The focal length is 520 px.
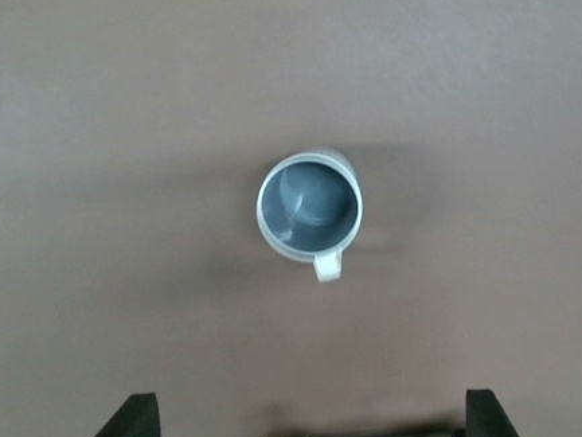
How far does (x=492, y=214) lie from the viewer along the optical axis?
48.3cm

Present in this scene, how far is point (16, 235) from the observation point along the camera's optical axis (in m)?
0.555

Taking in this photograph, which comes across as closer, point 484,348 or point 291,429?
point 484,348

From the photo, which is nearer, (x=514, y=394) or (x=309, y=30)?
(x=309, y=30)

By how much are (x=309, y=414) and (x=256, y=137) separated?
29.6cm

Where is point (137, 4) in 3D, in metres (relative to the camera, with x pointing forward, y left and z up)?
(0.486, 0.138, 0.195)

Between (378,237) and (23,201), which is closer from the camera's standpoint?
(378,237)

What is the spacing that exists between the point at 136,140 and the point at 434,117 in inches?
11.20

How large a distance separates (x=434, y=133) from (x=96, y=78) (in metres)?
0.322

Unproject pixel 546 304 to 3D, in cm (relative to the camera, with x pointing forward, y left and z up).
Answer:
(49.5, -25.5, -8.6)

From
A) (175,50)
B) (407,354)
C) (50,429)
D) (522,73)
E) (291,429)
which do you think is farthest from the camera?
(50,429)

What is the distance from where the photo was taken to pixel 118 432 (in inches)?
5.19

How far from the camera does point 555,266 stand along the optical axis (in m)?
0.486

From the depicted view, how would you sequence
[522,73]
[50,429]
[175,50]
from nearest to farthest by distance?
[522,73], [175,50], [50,429]

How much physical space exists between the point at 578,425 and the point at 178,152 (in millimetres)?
498

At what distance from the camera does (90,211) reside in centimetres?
53.8

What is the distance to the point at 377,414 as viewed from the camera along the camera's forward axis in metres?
0.547

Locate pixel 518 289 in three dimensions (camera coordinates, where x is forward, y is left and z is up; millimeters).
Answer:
(496, -225, -71)

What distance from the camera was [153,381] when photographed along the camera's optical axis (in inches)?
22.49

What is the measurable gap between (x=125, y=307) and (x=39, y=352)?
0.112m

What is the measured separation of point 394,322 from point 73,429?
372mm

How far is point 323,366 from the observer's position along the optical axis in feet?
1.779

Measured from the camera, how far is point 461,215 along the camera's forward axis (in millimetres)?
488
